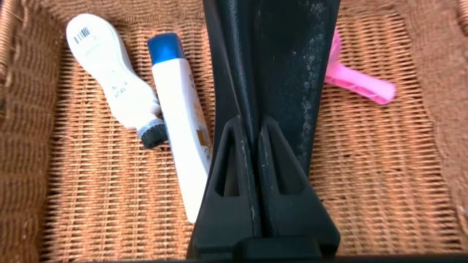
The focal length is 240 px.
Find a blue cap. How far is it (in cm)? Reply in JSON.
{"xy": [164, 44], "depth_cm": 20.8}
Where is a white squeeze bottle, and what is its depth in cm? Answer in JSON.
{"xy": [180, 108], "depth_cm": 20.0}
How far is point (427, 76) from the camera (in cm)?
23.2
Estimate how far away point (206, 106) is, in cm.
23.8
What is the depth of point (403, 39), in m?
0.26
